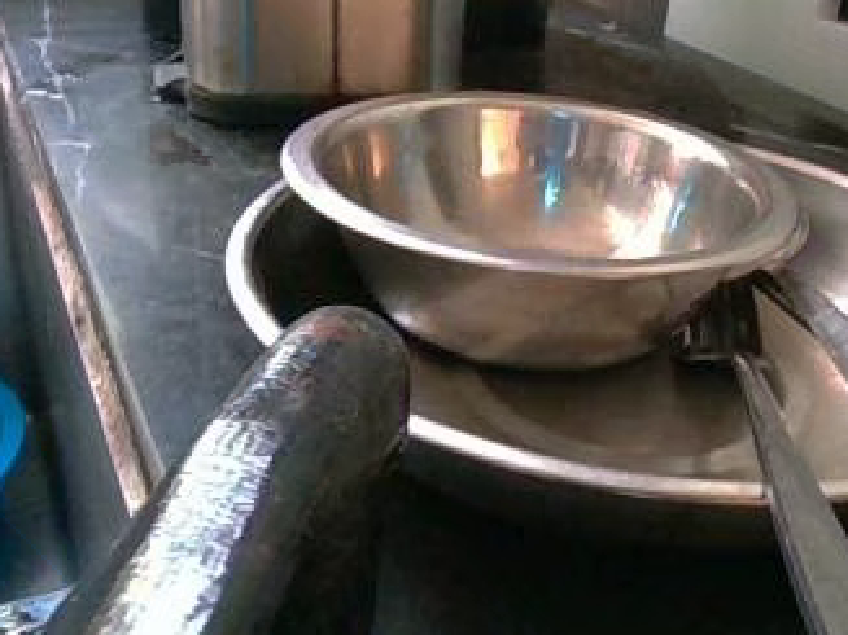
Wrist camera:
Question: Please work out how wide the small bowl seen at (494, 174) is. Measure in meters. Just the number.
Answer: 0.100

